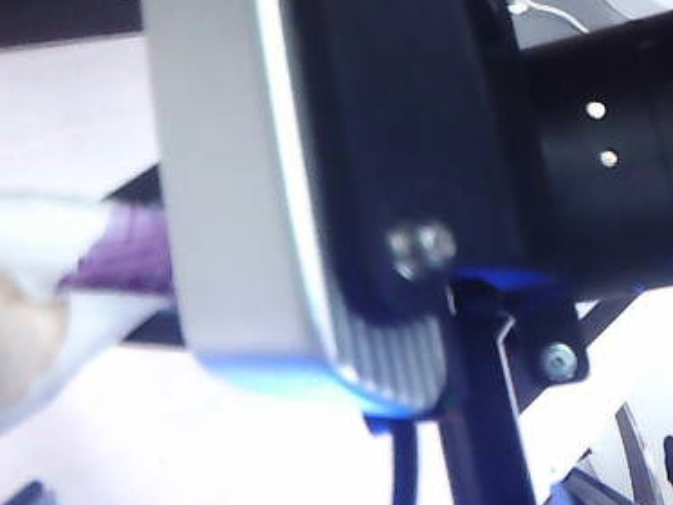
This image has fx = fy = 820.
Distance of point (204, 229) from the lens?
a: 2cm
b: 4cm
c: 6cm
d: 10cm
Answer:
d
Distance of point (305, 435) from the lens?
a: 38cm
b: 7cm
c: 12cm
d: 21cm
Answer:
a
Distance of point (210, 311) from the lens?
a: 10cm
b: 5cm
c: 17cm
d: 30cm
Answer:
a
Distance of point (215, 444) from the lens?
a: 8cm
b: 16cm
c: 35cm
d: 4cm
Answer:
c
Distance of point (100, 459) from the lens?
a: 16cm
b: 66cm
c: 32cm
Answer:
c
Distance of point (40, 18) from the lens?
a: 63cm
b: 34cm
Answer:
b
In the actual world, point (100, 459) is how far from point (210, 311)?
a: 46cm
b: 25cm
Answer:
b
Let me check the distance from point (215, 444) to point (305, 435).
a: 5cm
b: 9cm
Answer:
a
